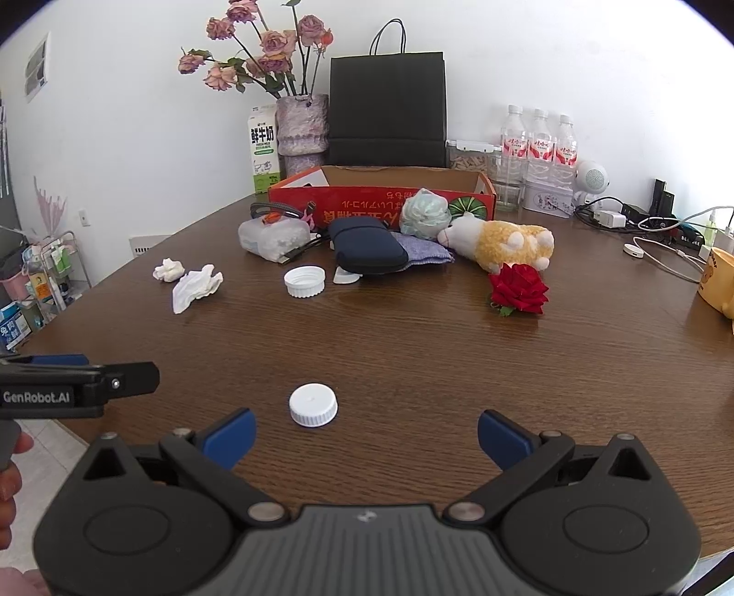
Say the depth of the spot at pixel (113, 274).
Close to 428 mm.
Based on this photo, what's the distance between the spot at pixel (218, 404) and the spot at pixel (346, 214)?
Approximately 332 mm.
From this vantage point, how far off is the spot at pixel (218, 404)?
It's about 214 mm away.
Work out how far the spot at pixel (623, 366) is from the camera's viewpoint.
Estimated at 226 mm.
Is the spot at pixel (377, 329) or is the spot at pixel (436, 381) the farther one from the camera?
The farther one is the spot at pixel (377, 329).
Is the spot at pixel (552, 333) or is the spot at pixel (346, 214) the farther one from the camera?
It's the spot at pixel (346, 214).
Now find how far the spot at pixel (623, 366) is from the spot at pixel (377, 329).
Approximately 214 mm.
